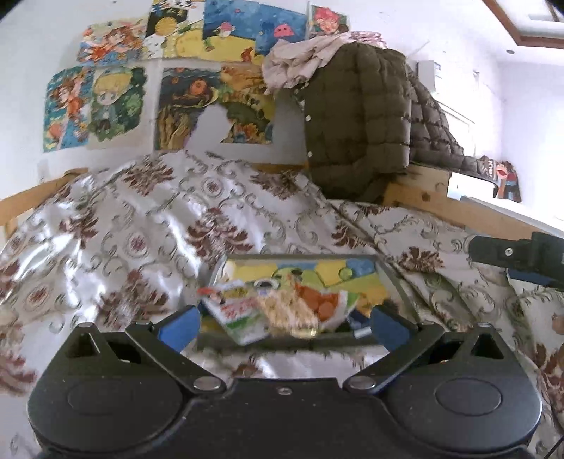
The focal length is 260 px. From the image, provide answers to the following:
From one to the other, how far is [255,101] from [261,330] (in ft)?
3.404

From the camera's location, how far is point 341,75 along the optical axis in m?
0.776

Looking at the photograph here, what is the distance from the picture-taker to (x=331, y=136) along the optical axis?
870 mm

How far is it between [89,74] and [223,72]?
61.8 cm

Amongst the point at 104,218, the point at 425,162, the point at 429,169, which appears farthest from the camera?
the point at 425,162

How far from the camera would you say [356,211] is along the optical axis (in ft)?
2.524

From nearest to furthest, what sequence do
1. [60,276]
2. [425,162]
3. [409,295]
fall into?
[60,276]
[409,295]
[425,162]

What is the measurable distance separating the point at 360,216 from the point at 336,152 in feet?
0.923

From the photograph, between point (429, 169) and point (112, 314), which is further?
point (429, 169)

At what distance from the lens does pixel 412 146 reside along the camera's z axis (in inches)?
30.81

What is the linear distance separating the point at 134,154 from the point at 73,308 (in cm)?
85.0

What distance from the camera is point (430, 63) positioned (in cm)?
118.8

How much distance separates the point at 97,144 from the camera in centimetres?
84.1

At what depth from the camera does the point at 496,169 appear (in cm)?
186.1

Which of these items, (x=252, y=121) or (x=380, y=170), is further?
(x=252, y=121)

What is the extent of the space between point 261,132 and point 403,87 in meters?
0.652

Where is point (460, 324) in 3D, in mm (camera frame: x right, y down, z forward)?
(307, 141, 376)

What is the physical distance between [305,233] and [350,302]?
0.327m

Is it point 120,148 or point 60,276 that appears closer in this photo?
point 60,276

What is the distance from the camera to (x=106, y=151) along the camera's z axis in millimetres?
869

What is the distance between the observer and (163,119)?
93.0 centimetres

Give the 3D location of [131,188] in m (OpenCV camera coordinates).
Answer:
(-0.425, -0.153, 0.629)

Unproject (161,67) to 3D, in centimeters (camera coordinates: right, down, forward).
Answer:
(-52.4, -74.1, 83.9)
